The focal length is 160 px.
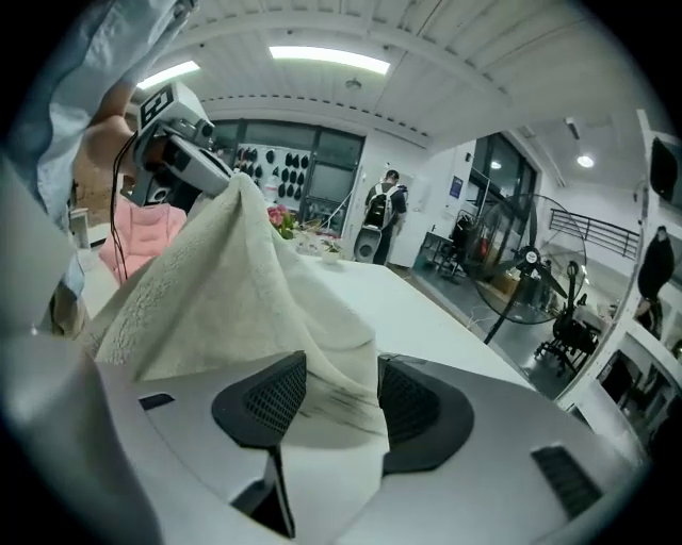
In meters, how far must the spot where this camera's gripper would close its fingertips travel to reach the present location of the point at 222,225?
0.15

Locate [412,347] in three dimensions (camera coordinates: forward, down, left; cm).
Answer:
(25.3, 12.3, -12.2)

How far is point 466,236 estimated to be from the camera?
292.7 cm

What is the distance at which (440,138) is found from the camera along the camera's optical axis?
6.891 ft

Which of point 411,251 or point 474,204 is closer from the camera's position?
point 411,251

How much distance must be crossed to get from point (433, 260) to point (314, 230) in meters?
2.62

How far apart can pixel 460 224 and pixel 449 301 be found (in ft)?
7.69

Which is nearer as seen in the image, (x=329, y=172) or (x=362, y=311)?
(x=362, y=311)

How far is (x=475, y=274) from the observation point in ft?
12.48

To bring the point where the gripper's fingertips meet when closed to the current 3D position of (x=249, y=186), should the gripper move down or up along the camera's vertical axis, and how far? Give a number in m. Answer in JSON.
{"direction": "up", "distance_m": 0.140}

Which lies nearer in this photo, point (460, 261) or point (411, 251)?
point (411, 251)

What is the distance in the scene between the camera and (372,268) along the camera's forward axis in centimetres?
60.9

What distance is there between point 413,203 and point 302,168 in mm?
2273

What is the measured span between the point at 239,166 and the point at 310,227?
2.11 m

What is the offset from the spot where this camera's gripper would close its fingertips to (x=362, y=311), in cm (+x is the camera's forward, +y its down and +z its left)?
(21.9, 1.9, -4.9)

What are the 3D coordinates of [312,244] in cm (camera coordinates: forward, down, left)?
(283.3, -57.8, 52.8)

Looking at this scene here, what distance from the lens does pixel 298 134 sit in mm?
2564

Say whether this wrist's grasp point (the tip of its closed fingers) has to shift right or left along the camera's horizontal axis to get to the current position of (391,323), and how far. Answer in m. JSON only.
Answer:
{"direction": "right", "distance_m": 0.106}

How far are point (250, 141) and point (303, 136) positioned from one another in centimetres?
110.7

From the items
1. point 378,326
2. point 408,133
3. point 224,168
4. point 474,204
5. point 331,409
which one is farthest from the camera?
point 474,204

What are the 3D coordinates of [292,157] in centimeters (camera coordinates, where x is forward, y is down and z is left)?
(271.9, -239.6, 99.3)

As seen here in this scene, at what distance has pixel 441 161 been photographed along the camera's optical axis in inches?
102.18

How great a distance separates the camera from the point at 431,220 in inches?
119.21

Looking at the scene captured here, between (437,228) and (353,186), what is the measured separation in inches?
78.00

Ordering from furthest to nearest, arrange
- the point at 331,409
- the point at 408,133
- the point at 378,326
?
1. the point at 408,133
2. the point at 378,326
3. the point at 331,409

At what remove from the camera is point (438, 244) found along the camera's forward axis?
3196 millimetres

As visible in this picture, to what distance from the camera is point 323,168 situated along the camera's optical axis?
2.87 m
